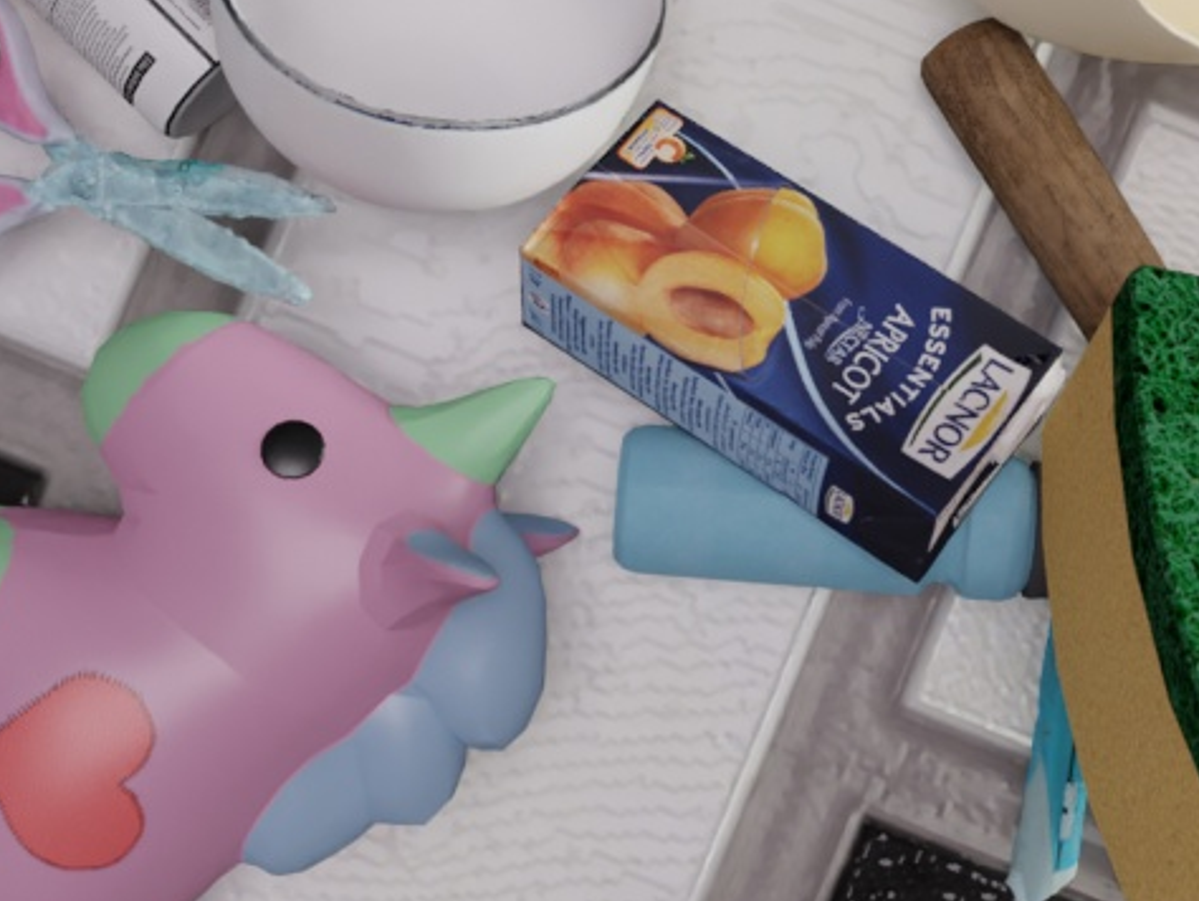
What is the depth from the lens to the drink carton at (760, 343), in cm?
59.5
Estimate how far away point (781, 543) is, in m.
0.597
